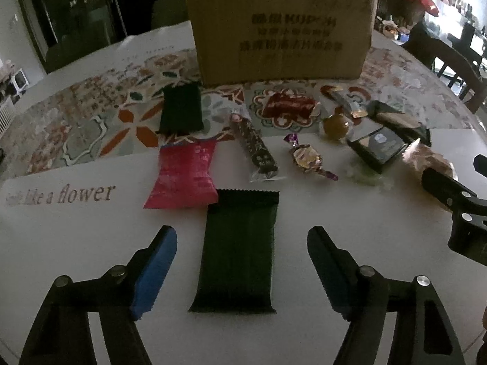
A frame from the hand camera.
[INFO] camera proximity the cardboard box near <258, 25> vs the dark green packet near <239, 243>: the dark green packet
